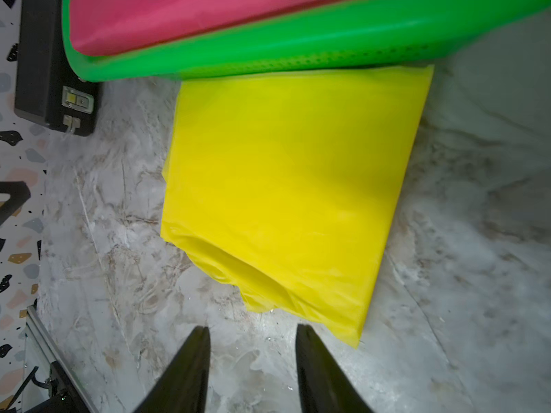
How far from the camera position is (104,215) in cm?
35.6

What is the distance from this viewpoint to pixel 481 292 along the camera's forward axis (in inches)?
5.73

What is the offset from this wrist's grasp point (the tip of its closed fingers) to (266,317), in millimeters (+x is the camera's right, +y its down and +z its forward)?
(0, 44, 118)

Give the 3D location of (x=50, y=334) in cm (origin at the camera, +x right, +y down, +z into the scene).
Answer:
(-50.2, 26.6, 47.0)

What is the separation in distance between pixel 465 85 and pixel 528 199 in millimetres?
68

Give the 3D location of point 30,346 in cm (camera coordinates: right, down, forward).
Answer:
(-62.6, 33.5, 53.3)

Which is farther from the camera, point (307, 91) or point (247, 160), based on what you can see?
point (247, 160)

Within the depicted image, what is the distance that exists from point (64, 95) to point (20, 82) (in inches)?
6.62

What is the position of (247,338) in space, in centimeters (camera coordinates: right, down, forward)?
(-2.8, 11.9, 22.3)

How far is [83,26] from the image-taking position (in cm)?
16.4

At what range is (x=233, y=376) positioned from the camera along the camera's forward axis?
0.230 m

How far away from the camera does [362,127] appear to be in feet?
0.514

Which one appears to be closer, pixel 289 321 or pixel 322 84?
pixel 322 84

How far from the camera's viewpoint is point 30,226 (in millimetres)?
527

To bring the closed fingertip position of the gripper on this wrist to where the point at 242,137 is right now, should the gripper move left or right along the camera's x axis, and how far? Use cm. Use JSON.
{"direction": "left", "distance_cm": 2.1}

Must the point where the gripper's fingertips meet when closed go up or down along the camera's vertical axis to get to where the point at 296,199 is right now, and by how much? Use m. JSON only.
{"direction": "up", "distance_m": 0.055}

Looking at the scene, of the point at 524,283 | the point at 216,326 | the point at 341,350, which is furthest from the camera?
the point at 216,326

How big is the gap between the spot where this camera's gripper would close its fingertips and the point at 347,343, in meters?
0.095

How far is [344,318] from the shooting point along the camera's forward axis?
16.2 cm

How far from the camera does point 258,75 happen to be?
0.639ft

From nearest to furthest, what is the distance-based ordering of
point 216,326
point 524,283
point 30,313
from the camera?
point 524,283
point 216,326
point 30,313

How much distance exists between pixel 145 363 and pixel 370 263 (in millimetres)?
323

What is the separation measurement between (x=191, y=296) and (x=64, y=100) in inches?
13.56

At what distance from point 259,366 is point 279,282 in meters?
0.090

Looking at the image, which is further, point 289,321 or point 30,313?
point 30,313

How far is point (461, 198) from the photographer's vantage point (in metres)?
0.150

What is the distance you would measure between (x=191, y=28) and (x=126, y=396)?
1.449ft
